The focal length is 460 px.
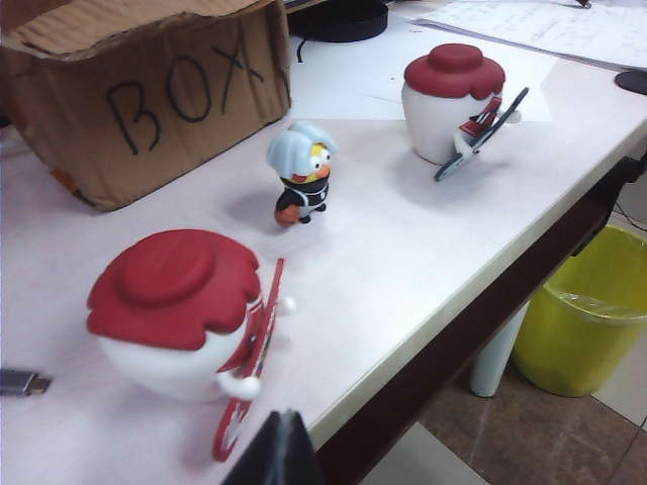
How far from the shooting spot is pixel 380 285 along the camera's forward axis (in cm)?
25.2

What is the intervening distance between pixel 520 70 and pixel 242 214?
1.016 ft

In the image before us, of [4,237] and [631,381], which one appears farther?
[631,381]

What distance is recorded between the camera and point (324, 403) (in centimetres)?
20.3

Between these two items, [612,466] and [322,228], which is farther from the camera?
[612,466]

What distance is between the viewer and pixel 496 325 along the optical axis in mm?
273

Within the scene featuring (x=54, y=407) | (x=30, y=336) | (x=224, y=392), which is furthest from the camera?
(x=30, y=336)

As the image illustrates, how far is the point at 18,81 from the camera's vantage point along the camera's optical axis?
24.5cm

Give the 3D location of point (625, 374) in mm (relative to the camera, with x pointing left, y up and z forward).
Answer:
(-603, -269, 948)

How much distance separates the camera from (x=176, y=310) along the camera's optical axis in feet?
0.528

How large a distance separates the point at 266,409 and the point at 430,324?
0.091 m

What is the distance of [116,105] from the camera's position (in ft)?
0.938

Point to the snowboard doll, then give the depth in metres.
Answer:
(178, 308), 0.161 metres

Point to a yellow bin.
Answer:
(592, 312)

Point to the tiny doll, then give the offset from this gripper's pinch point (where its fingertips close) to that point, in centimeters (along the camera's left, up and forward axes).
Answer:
(303,182), offset (0.7, 7.3, 16.8)

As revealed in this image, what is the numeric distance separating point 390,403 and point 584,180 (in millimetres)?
206

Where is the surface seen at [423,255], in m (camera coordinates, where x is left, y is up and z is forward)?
(-0.053, -0.007, 0.267)

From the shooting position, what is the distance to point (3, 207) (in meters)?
0.330

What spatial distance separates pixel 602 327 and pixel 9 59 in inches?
32.86

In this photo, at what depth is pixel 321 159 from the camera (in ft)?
0.851
